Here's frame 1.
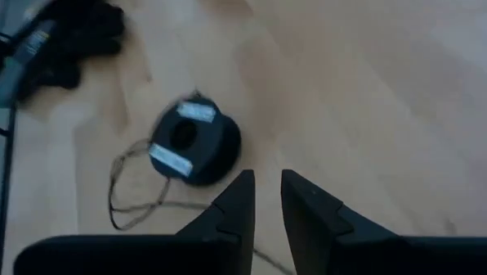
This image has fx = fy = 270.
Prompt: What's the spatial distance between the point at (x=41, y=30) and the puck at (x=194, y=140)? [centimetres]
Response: about 37.1 cm

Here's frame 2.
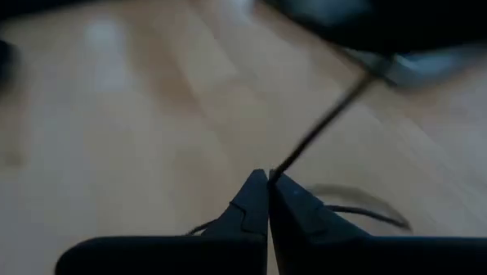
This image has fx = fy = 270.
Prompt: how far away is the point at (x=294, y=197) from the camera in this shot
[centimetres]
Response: about 7.8 cm

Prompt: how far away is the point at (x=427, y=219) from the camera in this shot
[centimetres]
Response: about 14.3 cm

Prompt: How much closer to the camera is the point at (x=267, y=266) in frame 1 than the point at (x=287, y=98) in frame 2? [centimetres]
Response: 3.0 cm

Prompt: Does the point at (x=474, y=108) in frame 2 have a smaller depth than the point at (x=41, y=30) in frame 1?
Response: yes

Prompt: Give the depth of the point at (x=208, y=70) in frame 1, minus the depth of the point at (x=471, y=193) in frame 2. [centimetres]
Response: 11.1 cm

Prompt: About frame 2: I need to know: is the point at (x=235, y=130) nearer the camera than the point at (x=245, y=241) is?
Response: no

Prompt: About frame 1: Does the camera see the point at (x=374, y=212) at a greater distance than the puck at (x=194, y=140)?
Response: no

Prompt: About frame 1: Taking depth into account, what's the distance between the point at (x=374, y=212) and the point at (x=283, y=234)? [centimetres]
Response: about 5.8 cm

